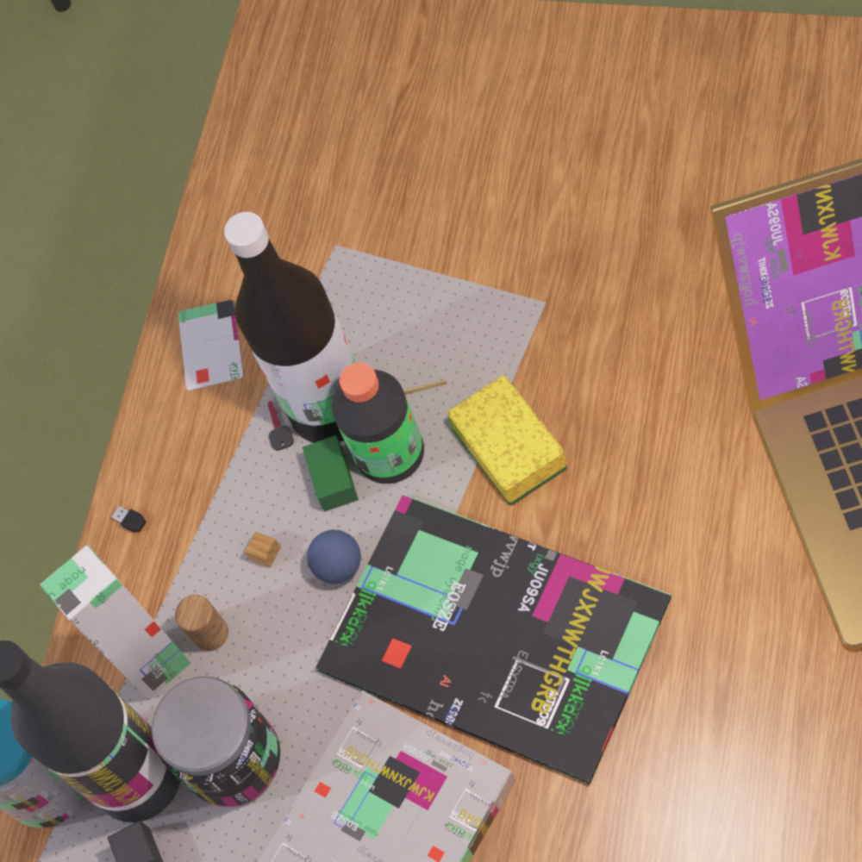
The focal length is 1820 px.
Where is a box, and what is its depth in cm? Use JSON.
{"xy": [115, 622], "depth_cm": 141.7}
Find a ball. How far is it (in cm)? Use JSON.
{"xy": [334, 556], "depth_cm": 152.4}
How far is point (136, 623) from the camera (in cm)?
144.1
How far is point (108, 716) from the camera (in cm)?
134.3
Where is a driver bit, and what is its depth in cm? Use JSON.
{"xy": [425, 386], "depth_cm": 162.7}
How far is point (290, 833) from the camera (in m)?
1.444
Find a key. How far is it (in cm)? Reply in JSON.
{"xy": [278, 432], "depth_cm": 163.2}
